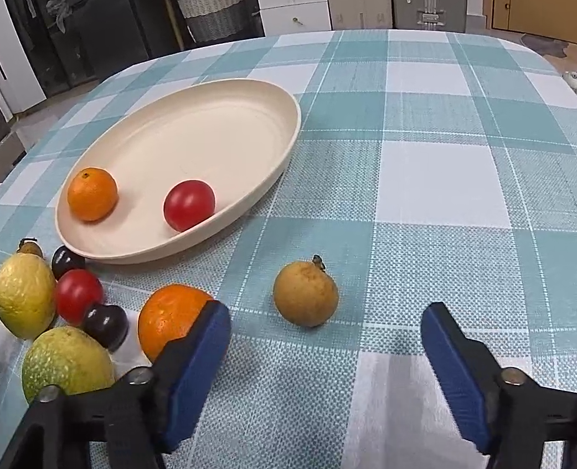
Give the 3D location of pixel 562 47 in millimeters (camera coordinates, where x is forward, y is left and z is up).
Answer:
(1444, -1798, 1258)

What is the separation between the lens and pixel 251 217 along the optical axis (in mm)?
226

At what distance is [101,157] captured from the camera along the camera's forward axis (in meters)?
0.29

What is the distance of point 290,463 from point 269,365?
5.0 centimetres

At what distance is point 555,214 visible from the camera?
0.562 ft

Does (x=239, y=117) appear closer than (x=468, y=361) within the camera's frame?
No

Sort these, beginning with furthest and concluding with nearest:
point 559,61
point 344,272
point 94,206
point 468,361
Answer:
point 559,61 > point 94,206 > point 344,272 > point 468,361

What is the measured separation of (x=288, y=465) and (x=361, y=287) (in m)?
0.10

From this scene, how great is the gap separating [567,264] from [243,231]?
204mm

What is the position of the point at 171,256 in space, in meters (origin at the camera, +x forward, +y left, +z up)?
(0.219, 0.079, -0.015)

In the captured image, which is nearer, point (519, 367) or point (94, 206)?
point (519, 367)

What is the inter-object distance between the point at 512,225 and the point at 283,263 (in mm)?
143

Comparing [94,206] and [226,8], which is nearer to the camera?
[94,206]

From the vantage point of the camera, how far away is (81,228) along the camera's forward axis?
0.792 ft

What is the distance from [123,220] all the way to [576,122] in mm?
415

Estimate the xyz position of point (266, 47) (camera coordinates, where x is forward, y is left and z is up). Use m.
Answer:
(0.451, 0.038, 0.276)

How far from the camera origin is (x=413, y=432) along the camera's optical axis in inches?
4.80

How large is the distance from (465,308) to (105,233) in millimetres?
254

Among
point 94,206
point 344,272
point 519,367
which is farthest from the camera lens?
point 94,206

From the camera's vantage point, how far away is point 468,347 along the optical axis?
0.08 meters

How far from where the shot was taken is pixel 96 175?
241mm

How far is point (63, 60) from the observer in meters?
2.11

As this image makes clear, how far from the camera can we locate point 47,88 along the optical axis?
2.37 m
